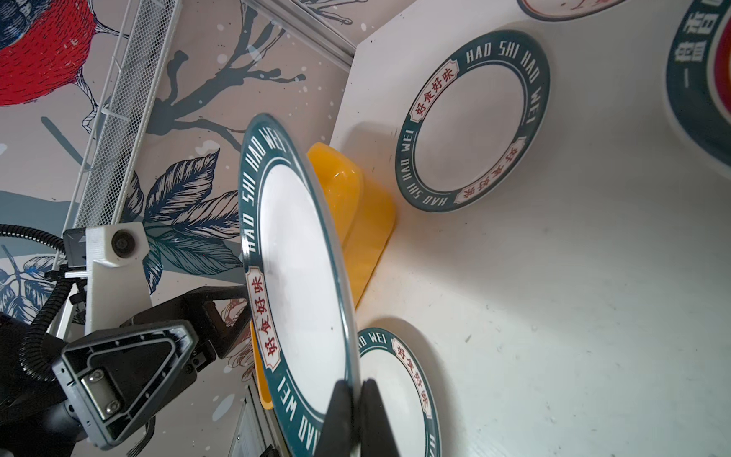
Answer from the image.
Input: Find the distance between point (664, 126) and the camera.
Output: 183 millimeters
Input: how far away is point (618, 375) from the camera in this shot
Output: 172 millimeters
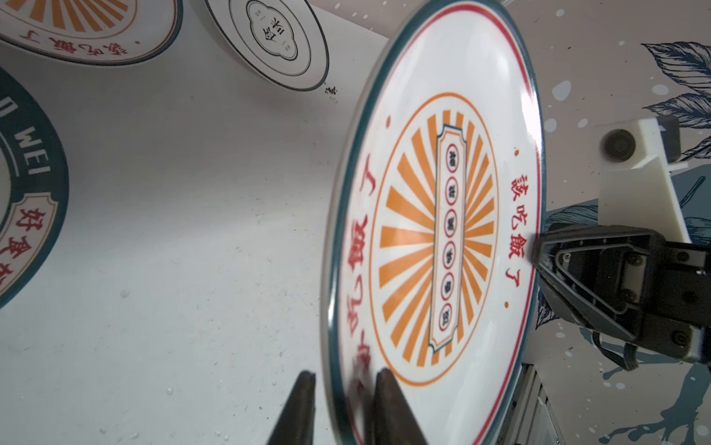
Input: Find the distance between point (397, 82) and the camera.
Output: 95 millimeters
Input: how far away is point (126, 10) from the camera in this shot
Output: 252 millimeters
